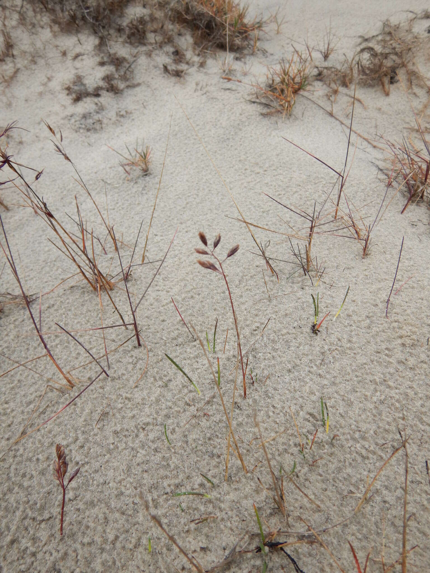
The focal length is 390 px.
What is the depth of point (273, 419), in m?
0.29
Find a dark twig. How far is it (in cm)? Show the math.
Position in the image: (394, 279)
Edge pixels: (386, 317), (403, 235)
Size in the image = √((403 − 386)² + (317 − 235)²) = 84 px
True size ≈ 7.5 cm
Distance = focal length × true size ÷ size in the image = 390 × 7.5 ÷ 84 = 34.8 cm
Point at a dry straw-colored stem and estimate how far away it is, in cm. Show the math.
Position in the image: (222, 400)
Edge pixels: (192, 326), (247, 472)
Size in the image = √((247 − 192)² + (472 − 326)²) = 156 px
True size ≈ 10.4 cm
Distance = focal length × true size ÷ size in the image = 390 × 10.4 ÷ 156 = 26.0 cm
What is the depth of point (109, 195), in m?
0.50
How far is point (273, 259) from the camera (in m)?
0.40
